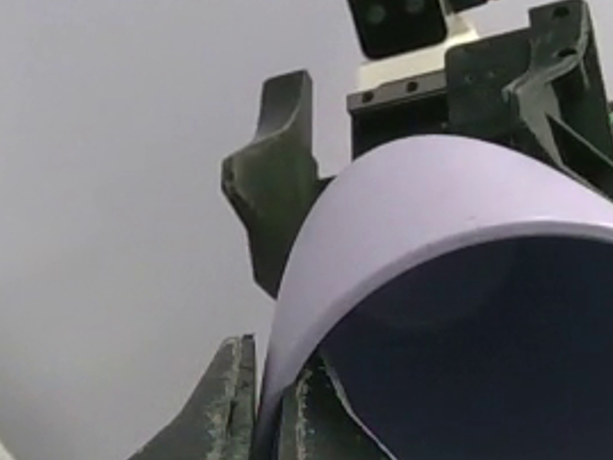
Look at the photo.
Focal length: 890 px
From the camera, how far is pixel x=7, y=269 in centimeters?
89.7 centimetres or so.
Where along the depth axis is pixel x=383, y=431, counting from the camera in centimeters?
18.6 centimetres or so.
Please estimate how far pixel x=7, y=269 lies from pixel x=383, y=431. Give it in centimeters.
Roughly 77.7 centimetres in a straight line.
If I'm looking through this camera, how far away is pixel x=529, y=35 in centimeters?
I'd estimate 35.3 centimetres.
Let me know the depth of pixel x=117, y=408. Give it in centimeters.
Around 87.3 centimetres.
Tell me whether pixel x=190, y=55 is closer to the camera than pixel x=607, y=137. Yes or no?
no
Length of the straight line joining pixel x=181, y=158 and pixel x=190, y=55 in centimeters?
About 9.9 centimetres apart.
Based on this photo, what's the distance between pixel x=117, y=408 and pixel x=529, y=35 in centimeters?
My estimate is 63.9 centimetres.
